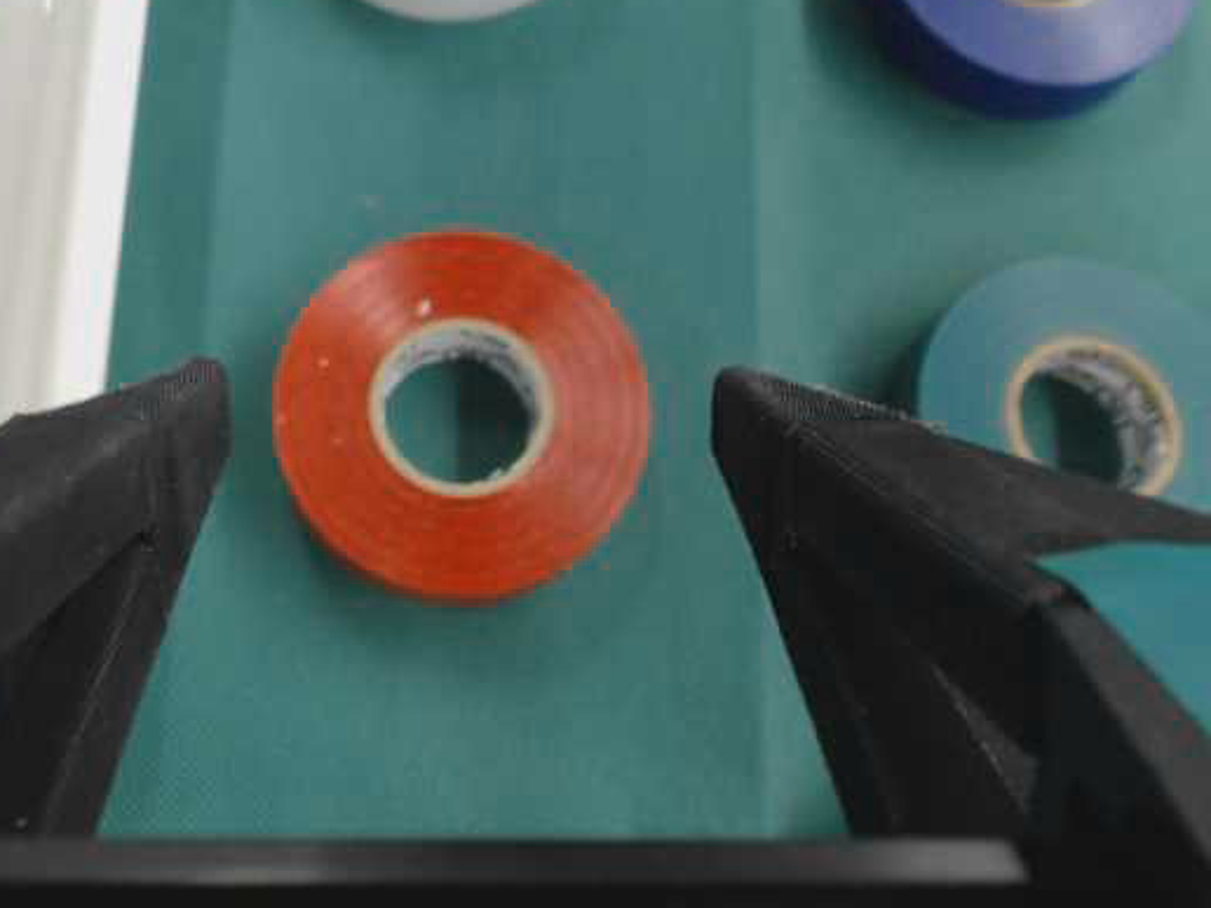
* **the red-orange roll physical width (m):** 0.075
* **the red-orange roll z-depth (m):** 0.287
